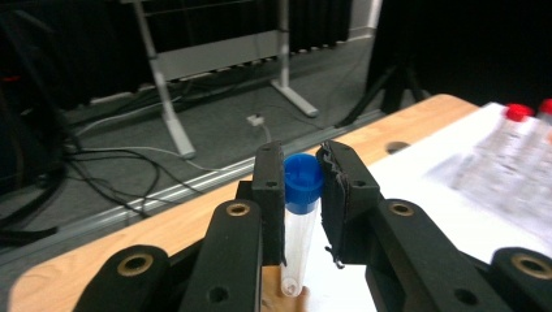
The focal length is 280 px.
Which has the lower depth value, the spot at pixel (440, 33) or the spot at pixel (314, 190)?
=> the spot at pixel (314, 190)
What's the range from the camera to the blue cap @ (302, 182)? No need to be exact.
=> 0.09 metres
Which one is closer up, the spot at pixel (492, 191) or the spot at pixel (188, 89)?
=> the spot at pixel (492, 191)
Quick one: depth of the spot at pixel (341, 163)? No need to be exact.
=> 0.09 metres
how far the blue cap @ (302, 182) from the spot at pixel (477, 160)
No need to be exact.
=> 0.35 metres
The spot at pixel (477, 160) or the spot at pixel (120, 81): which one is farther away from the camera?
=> the spot at pixel (120, 81)
